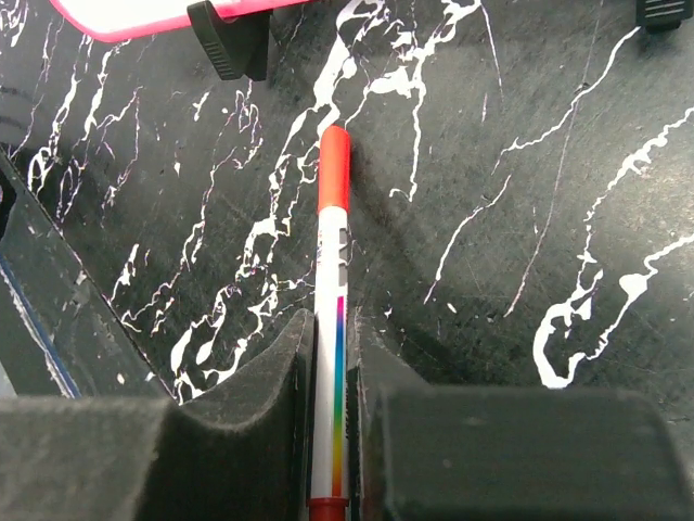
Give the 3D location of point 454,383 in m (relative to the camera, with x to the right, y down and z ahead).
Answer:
(0.038, 0.044, 0.165)

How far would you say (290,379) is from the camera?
0.091 m

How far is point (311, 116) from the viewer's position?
206 millimetres

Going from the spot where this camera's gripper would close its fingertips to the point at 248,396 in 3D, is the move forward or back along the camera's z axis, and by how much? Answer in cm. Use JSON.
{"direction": "back", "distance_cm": 6.9}

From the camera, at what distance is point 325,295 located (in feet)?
0.467

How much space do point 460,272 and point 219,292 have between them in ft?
0.404

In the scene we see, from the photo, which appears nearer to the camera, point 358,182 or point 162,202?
point 358,182

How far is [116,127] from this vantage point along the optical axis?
288mm

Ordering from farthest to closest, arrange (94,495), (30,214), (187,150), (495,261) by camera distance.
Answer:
(30,214)
(187,150)
(495,261)
(94,495)

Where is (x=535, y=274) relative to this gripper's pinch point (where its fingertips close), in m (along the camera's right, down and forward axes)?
(0.066, -0.015, 0.003)

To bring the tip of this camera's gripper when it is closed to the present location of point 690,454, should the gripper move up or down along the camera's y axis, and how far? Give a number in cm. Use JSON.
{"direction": "down", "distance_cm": 3.5}

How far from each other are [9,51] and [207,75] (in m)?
0.244

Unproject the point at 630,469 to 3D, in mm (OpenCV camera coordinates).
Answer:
(18, 14, 30)

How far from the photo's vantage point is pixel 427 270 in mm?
173

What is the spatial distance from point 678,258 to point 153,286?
0.241 m

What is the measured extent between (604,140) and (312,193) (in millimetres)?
112

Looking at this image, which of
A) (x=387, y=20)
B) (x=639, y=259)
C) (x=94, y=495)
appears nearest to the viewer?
(x=94, y=495)

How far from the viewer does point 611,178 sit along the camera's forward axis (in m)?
0.142

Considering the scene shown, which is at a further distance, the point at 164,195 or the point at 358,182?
the point at 164,195

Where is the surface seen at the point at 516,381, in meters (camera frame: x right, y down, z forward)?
(0.056, 0.040, 0.154)

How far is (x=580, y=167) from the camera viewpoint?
0.146 metres

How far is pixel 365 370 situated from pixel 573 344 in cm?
8.5

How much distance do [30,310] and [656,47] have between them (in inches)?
15.34

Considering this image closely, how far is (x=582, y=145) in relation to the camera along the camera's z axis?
14.6 cm

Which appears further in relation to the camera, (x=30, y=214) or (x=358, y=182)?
(x=30, y=214)

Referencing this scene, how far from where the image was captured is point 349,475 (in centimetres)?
10.6

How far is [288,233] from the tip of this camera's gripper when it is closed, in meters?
0.072
